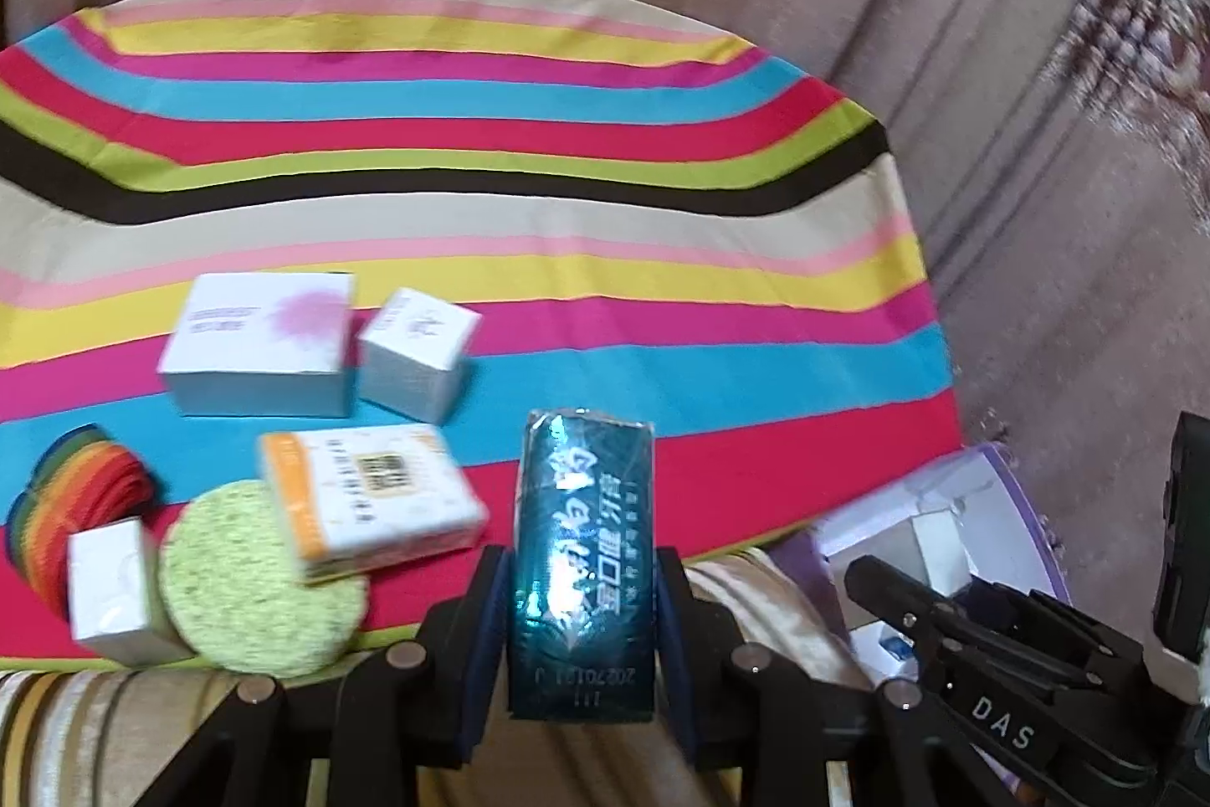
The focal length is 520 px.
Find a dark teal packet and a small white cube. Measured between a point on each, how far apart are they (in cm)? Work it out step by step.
Dark teal packet: at (581, 540), depth ≈ 10.3 cm
Small white cube: at (417, 352), depth ≈ 20.3 cm
Difference across the image ≈ 8.6 cm
Depth difference = 20.3 - 10.3 = 10.0 cm
Distance = √(difference across the image² + depth difference²) = √(8.6² + 10.0²) = 13.2 cm
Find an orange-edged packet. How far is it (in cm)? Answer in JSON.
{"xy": [370, 498], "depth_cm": 16.0}
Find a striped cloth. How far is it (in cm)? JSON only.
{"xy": [491, 239], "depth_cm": 32.6}
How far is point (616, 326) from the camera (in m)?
0.31
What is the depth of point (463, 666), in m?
0.08
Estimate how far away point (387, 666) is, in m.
0.07
